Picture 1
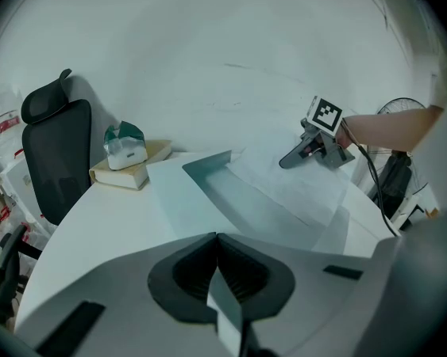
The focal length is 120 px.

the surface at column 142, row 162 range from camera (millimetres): 246
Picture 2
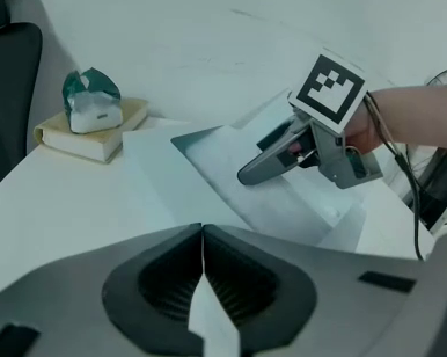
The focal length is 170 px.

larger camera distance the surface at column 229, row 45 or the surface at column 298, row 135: surface at column 229, row 45
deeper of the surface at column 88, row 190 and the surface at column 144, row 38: surface at column 144, row 38
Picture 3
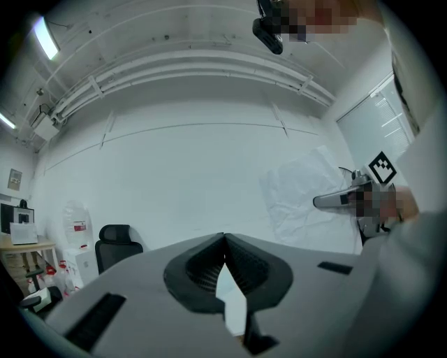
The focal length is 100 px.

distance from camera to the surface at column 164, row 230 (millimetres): 810
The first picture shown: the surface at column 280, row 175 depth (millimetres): 299
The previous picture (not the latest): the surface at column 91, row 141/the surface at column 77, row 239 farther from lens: surface at column 91, row 141
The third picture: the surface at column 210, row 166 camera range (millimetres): 1022
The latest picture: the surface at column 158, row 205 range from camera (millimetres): 858
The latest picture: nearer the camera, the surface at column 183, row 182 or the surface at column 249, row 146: surface at column 183, row 182
